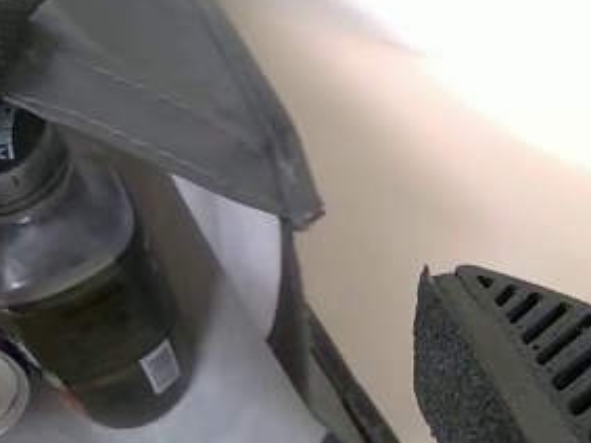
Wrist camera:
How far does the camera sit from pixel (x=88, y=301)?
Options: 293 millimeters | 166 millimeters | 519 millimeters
293 millimeters
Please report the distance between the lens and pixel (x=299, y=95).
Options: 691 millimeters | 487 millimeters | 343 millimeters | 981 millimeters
487 millimeters
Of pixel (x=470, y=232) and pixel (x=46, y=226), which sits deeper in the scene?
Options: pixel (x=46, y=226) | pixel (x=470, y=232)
pixel (x=470, y=232)
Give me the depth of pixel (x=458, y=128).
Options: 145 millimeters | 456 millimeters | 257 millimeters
456 millimeters
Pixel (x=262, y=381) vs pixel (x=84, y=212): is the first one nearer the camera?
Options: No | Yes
No
